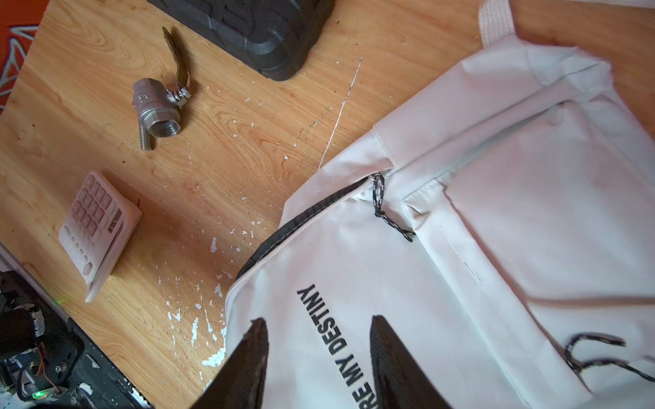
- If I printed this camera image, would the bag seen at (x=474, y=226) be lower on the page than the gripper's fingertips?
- No.
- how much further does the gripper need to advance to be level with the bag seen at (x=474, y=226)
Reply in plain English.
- The fingertips would come level with the bag seen at (x=474, y=226) after a forward move of 0.113 m.
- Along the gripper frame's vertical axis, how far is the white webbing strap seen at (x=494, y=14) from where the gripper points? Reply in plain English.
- In gripper coordinates, the vertical correction needed to align with the white webbing strap seen at (x=494, y=14) is 0.140 m up.
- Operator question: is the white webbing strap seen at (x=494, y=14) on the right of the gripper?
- Yes.
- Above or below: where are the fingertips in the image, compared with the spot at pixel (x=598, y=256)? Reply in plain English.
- In the image, the fingertips are below the spot at pixel (x=598, y=256).
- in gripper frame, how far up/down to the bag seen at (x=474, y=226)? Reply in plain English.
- The up/down move of the end effector in its own frame that lines it up with the bag seen at (x=474, y=226) is 0.029 m down.
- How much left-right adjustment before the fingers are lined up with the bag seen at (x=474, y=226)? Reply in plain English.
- Centering the tool tip on the bag seen at (x=474, y=226) calls for a sideways translation of 0.144 m to the right.
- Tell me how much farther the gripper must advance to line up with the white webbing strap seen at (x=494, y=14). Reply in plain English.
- For the fingertips to be even with the white webbing strap seen at (x=494, y=14), the arm must advance 0.235 m.
